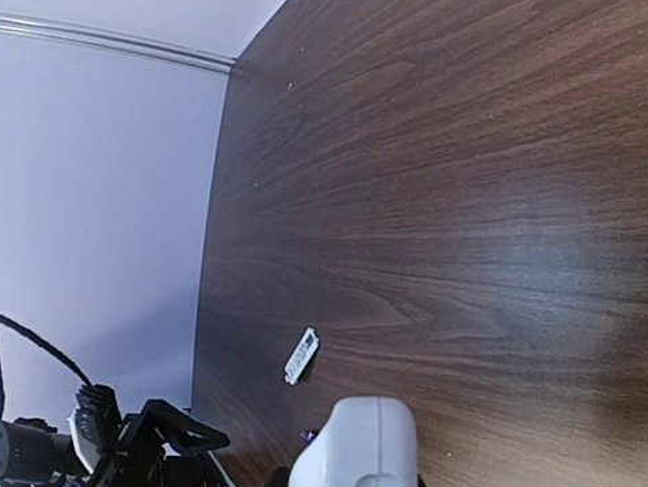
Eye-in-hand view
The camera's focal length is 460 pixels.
How much farther from the viewer is the point at (x=53, y=80) than the point at (x=369, y=69) in millimeters? Reply in plain English.
Estimated 383 mm.
depth from camera for the point at (x=155, y=132)
(in millimeters) Reply in plain English.
Maybe 860 mm.
I wonder if the point at (x=456, y=432) is further away from the camera than the point at (x=565, y=360).
Yes
Does the point at (x=509, y=470) appear deeper in the image than the point at (x=420, y=318)?
No
Distance from the point at (x=420, y=318) to the point at (x=53, y=80) in millimeters? Reply in plain English.
Approximately 851 mm.
